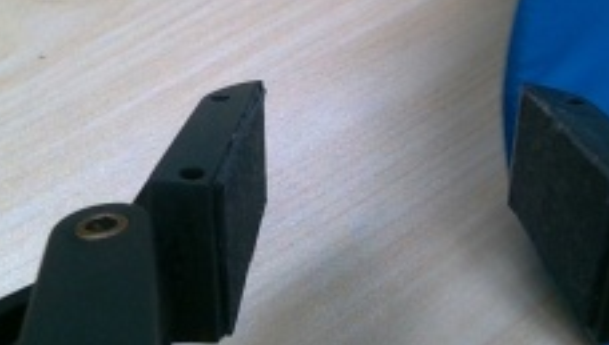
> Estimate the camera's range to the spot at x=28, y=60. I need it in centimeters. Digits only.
15.5
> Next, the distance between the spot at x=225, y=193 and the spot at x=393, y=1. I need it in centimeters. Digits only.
10.8
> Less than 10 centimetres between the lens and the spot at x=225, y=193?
Yes
